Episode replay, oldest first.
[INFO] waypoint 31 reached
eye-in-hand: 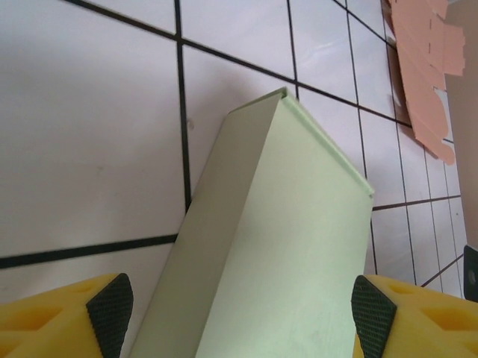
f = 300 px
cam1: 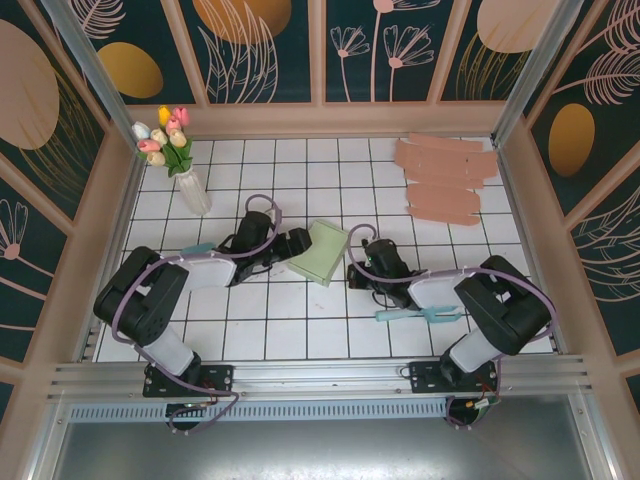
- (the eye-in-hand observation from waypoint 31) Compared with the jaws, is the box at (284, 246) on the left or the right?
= right
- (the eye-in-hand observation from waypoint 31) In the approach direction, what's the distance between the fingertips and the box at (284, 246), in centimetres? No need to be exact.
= 3
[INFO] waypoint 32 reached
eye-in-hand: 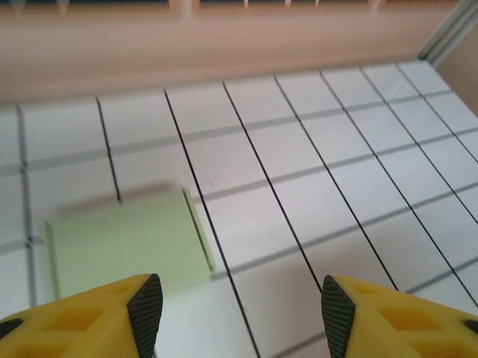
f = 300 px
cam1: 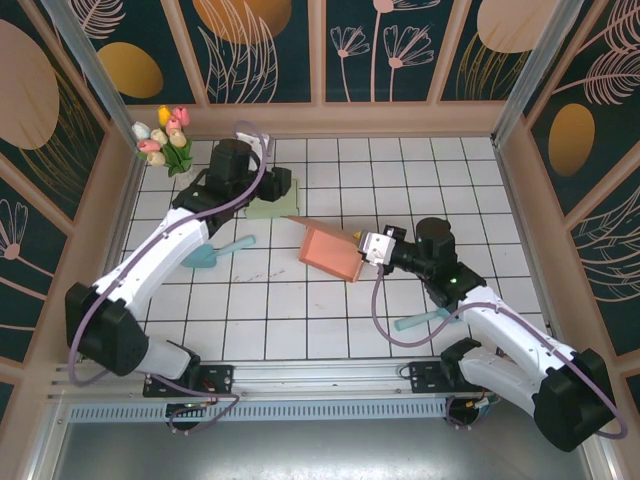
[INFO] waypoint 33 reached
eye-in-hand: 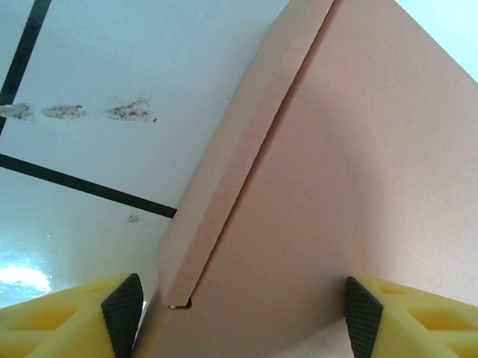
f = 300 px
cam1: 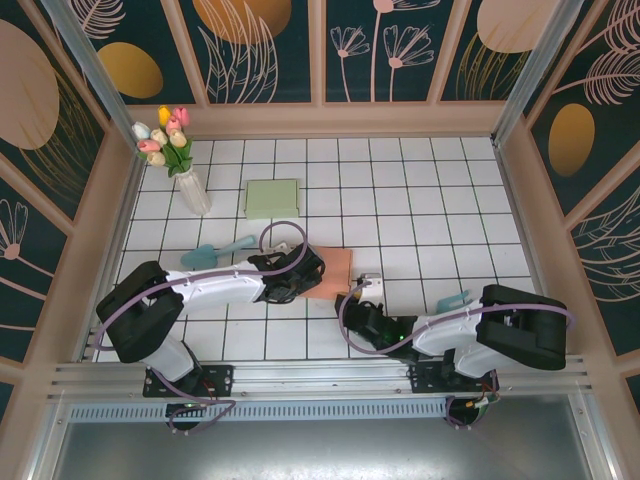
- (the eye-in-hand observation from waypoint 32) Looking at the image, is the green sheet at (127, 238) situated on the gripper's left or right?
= left
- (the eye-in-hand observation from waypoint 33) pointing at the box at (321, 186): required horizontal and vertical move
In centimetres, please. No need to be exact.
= right by 2 and up by 3
